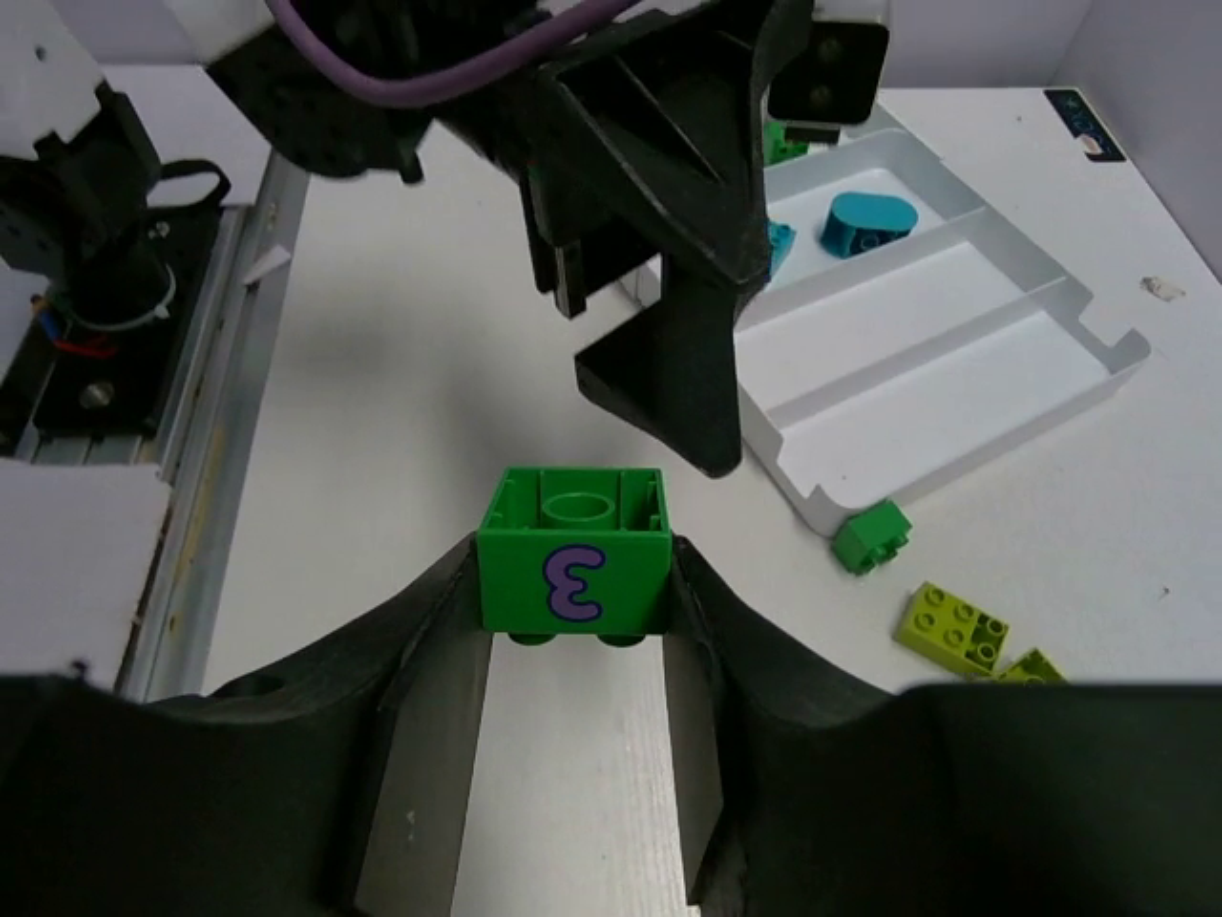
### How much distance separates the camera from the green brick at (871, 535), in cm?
40.1

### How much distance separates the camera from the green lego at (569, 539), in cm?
12.3

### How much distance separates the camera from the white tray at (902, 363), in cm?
48.9

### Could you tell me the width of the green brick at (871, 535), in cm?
2.9

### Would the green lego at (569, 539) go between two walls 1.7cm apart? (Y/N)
N

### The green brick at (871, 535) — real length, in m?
0.042

